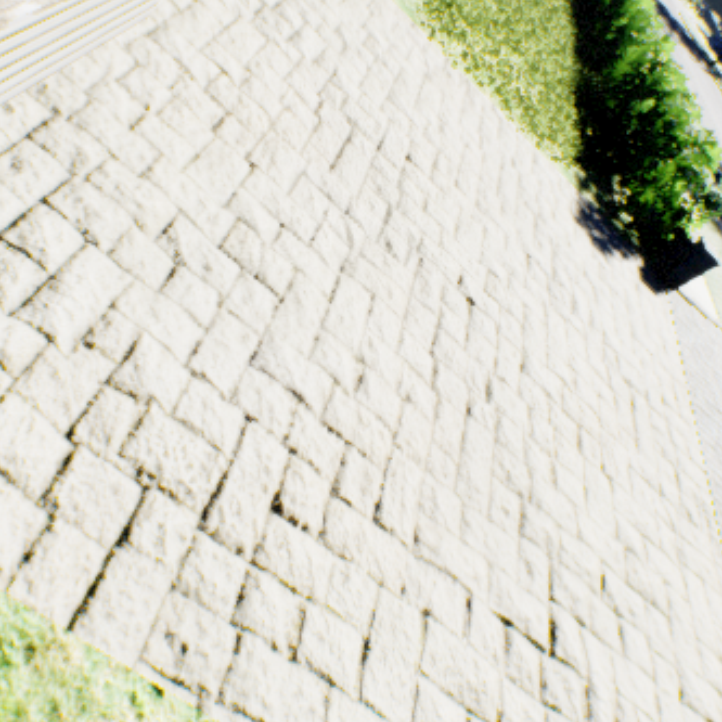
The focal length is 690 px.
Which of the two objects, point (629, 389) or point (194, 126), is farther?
point (629, 389)

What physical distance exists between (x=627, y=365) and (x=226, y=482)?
22.6 feet

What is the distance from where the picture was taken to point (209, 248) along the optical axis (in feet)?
17.2

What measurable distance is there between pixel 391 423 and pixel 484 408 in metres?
1.38

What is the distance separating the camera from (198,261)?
16.8 feet

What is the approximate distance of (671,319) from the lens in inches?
468

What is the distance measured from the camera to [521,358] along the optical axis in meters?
7.70

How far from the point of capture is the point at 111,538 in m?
3.84

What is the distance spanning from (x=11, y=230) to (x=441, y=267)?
445 cm

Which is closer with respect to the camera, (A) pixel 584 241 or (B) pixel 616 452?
(B) pixel 616 452

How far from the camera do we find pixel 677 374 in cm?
1078

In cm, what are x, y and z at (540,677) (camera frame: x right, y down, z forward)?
(136, 231, 559)

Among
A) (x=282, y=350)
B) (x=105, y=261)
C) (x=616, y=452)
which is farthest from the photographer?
(x=616, y=452)

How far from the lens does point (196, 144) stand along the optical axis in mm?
5677

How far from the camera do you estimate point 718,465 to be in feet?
32.9

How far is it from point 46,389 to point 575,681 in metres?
4.56

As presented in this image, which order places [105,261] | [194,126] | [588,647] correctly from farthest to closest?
1. [588,647]
2. [194,126]
3. [105,261]

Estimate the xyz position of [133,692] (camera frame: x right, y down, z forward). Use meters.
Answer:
(-1.08, 1.55, 3.61)

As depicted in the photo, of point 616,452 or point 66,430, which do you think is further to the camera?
point 616,452

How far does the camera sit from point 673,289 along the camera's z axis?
1267 cm

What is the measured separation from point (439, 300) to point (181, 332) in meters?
3.17

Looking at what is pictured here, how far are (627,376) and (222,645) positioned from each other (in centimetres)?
708

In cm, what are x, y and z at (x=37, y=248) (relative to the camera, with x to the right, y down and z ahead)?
(-199, -72, 426)
